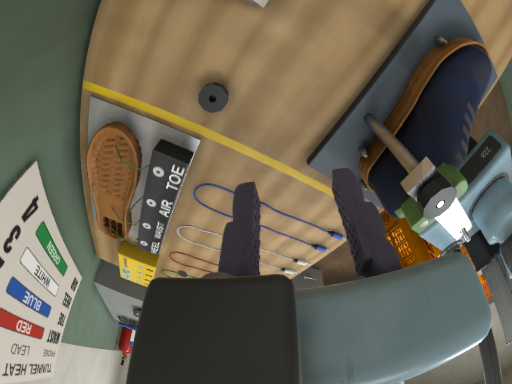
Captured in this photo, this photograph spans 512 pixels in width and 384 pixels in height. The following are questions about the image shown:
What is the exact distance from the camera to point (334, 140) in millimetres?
247

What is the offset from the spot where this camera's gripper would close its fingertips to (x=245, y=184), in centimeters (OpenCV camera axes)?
(-0.7, -0.4, -0.6)

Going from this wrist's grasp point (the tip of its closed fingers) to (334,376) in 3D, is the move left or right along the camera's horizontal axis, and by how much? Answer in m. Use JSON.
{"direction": "right", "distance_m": 0.016}

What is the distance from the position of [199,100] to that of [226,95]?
31 millimetres

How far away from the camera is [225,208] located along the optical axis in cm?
35.1

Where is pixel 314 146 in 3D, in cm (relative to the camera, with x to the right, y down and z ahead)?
(7.7, -6.0, 26.9)

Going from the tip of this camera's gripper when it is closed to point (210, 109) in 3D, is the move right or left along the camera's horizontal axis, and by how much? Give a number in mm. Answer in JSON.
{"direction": "left", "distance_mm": 52}

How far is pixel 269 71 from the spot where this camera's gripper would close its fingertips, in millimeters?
158

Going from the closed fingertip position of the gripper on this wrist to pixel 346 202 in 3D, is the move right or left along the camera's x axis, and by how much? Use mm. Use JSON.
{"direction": "right", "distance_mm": 39}

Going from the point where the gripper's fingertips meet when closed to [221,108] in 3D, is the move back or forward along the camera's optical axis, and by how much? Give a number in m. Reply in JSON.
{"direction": "forward", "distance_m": 0.102}

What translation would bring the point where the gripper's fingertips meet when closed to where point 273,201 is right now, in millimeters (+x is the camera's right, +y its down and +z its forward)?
(26, 15, 219)

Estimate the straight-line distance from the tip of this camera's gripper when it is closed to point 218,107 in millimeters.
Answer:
144

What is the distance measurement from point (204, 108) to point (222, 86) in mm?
32

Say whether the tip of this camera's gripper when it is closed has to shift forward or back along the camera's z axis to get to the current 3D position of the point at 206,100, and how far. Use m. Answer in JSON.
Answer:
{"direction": "forward", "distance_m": 0.095}

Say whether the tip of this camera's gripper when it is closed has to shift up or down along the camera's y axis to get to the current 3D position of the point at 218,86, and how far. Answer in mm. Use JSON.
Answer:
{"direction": "up", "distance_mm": 111}

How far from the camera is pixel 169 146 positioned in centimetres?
25.3

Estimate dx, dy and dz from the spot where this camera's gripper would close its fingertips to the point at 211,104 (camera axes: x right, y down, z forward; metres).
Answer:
(-0.051, -0.096, 0.098)

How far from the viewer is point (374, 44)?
0.566 ft

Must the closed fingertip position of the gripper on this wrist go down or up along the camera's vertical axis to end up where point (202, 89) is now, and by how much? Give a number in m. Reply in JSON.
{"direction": "up", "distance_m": 0.110}

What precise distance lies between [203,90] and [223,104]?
27mm
